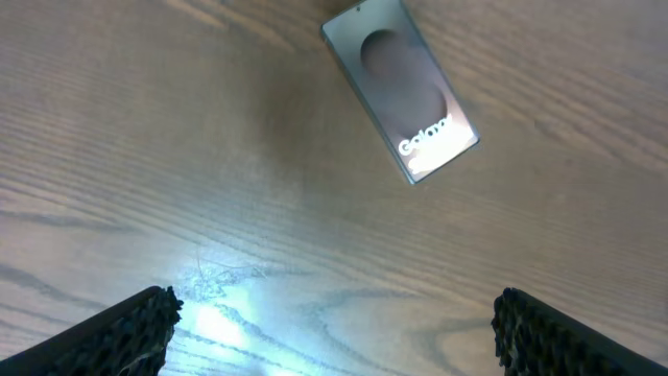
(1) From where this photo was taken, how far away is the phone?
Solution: 29.9cm
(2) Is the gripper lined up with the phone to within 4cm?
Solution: no
